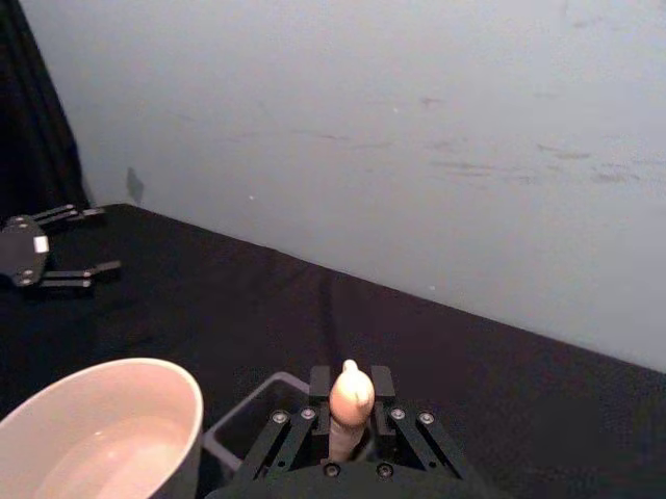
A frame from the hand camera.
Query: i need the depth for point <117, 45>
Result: Seen from the camera, point <117, 45> lies at a depth of 65.1 cm.
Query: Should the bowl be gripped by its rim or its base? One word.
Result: Rim
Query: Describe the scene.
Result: A black gripper holds a pale, pinkish object with a rounded tip above a table covered in black cloth. A pale pinkish-white bowl sits at the lower left, next to a dark tray with a lighter rim. Another black gripper is visible at the far left, and a scuffed grey wall stands behind the table.
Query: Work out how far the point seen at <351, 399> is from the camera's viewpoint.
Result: The distance between the lens and the point seen at <351, 399> is 14.3 cm.
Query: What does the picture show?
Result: A robot gripper holds a pale, pinkish object over a black-covered table, near a light-coloured bowl and a dark tray.
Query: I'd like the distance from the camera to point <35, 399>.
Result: Measured from the camera, point <35, 399> is 27.4 cm away.
